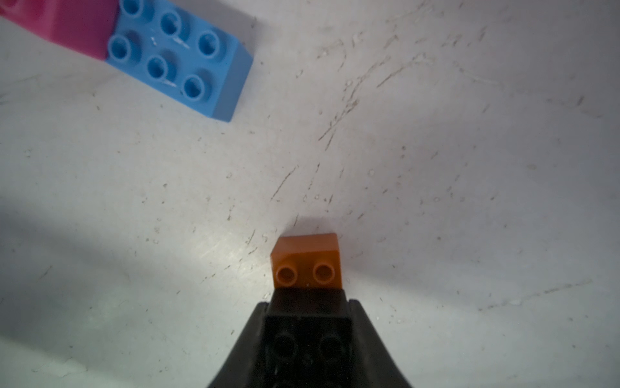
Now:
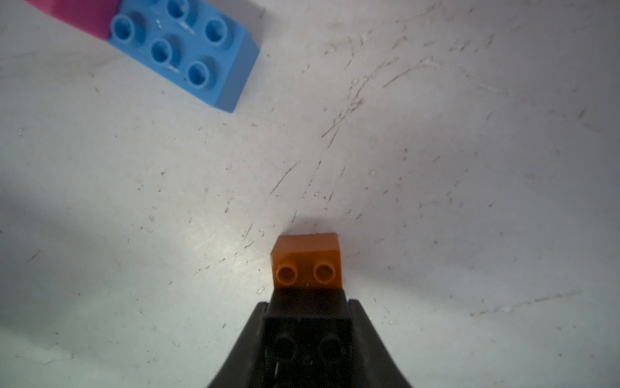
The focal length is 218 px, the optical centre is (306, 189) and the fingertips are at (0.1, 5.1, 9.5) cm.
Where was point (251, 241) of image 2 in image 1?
[255, 246]
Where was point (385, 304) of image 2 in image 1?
[392, 303]
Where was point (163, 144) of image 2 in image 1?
[164, 157]
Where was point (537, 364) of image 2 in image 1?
[550, 357]
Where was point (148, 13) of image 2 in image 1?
[142, 31]
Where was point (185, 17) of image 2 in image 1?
[178, 33]
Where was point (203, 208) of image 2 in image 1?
[206, 217]
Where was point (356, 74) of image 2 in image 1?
[349, 76]
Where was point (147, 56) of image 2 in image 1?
[144, 73]
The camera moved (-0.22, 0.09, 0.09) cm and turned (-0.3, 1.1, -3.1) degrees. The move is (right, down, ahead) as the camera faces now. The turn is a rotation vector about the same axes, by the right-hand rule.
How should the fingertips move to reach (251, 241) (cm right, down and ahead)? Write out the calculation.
Same point in image 1: (255, 246)
Lens distortion: small
With the camera's turn undone = (255, 246) rotated by (0.3, -1.1, 3.1) degrees = (248, 242)
Parallax in x = 248 - 251 = -3 px, too small to triangulate
Depth ≈ 11.8 cm
Right of the camera ≈ -2.9 cm
Down from the camera ≈ 2.6 cm
Offset = (right, down, depth) - fingertips = (-2.9, 2.6, 11.8) - (0.1, 5.1, 9.5) = (-3.0, -2.5, 2.3) cm
Between the fingers? no
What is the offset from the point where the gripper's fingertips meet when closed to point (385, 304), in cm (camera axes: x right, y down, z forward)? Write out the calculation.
Same point in image 1: (392, 303)
Lens distortion: small
With the camera's turn undone = (392, 303) rotated by (0.3, -1.1, 3.1) degrees = (381, 305)
Parallax in x = 381 - 385 = -4 px, too small to triangulate
Depth ≈ 12.0 cm
Right of the camera ≈ 4.4 cm
Down from the camera ≈ 5.9 cm
Offset = (right, down, depth) - fingertips = (4.4, 5.9, 12.0) - (0.1, 5.1, 9.5) = (4.3, 0.8, 2.5) cm
Between the fingers? no
